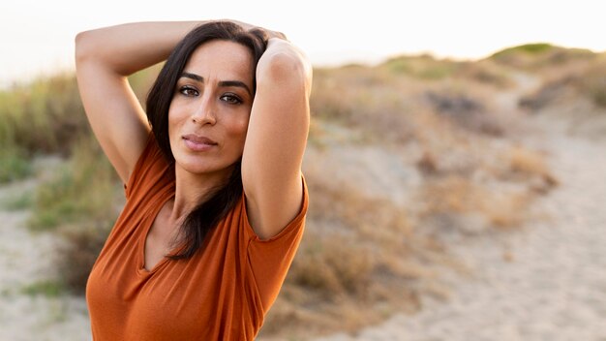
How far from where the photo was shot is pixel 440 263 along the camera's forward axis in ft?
22.2

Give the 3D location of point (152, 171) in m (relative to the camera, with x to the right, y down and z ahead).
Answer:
(-0.48, 0.00, 1.96)

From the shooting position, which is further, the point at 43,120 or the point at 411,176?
the point at 411,176

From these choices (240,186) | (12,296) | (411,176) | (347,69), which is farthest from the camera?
(347,69)

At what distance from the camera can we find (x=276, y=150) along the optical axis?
147 centimetres

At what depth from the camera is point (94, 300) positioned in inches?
66.5

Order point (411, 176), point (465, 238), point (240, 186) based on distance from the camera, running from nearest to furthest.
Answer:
point (240, 186) → point (465, 238) → point (411, 176)

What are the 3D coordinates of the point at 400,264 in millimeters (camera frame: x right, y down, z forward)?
(991, 961, 6309)

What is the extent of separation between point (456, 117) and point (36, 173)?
8.96 m

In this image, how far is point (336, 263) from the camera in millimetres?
5859

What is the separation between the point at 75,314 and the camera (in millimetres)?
4684

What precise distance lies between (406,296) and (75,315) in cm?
296

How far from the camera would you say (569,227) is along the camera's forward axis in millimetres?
8344

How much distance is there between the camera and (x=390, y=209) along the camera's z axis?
296 inches

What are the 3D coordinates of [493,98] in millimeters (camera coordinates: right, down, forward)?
(5742, -2177, 18703)

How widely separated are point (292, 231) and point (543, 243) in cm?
685

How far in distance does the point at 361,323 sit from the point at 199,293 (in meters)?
3.97

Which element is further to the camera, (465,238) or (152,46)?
(465,238)

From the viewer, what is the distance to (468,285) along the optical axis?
641cm

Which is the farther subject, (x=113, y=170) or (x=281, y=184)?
(x=113, y=170)

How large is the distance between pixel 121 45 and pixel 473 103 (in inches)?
518

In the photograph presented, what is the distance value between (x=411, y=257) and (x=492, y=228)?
5.73 ft

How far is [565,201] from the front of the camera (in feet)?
30.9
